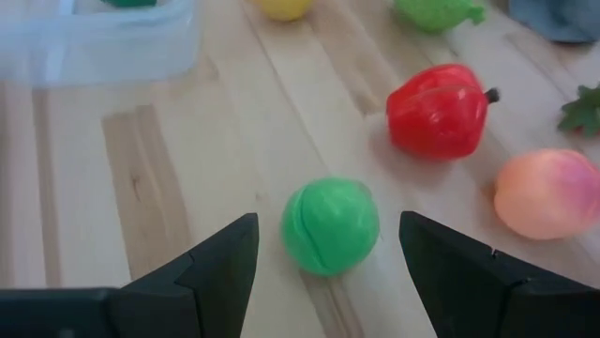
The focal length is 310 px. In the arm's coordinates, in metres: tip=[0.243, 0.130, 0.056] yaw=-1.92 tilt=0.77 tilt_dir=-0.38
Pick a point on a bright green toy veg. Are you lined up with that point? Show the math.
Bright green toy veg: at (330, 221)
Spot straight below the gripper: (319, 244)
Offset right in the picture ≈ 0.004 m
Offset up in the picture ≈ 0.011 m
Picture right, in the arm's axes = (cos(yaw), sin(yaw)) = (cos(-1.92), sin(-1.92)) = (-0.342, -0.940)
Picture up, in the arm's axes = (-sin(yaw), cos(yaw)) = (0.940, -0.342)
Move = offset right × picture right + offset up × picture up = 0.004 × (-0.342, -0.940) + 0.011 × (0.940, -0.342) = (0.009, -0.008) m
New position = tip + move = (0.243, 0.130) + (0.009, -0.008) = (0.252, 0.122) m
Distance to move = √(0.009² + (-0.008)²) = 0.012 m
Lined up (within 0.02 m)? 0.012 < 0.02, so yes
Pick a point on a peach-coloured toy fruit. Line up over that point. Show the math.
Peach-coloured toy fruit: at (547, 198)
Spot straight below the gripper: (319, 244)
Offset right in the picture ≈ 0.123 m
Offset up in the picture ≈ 0.026 m
Picture right, in the arm's axes = (cos(yaw), sin(yaw)) = (cos(-1.92), sin(-1.92)) = (-0.342, -0.940)
Picture up, in the arm's axes = (-sin(yaw), cos(yaw)) = (0.940, -0.342)
Move = offset right × picture right + offset up × picture up = 0.123 × (-0.342, -0.940) + 0.026 × (0.940, -0.342) = (-0.018, -0.125) m
New position = tip + move = (0.243, 0.130) + (-0.018, -0.125) = (0.225, 0.005) m
Distance to move = √((-0.018)² + (-0.125)²) = 0.126 m
Lined up to begin with (within 0.02 m)? 0.126 ≥ 0.02, so no
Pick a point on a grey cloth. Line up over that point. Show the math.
Grey cloth: at (563, 19)
Spot straight below the gripper: (319, 244)
Offset right in the picture ≈ 0.218 m
Offset up in the picture ≈ 0.200 m
Picture right, in the arm's axes = (cos(yaw), sin(yaw)) = (cos(-1.92), sin(-1.92)) = (-0.342, -0.940)
Picture up, in the arm's axes = (-sin(yaw), cos(yaw)) = (0.940, -0.342)
Move = offset right × picture right + offset up × picture up = 0.218 × (-0.342, -0.940) + 0.200 × (0.940, -0.342) = (0.113, -0.273) m
New position = tip + move = (0.243, 0.130) + (0.113, -0.273) = (0.356, -0.143) m
Distance to move = √(0.113² + (-0.273)²) = 0.295 m
Lined up to begin with (within 0.02 m)? 0.295 ≥ 0.02, so no
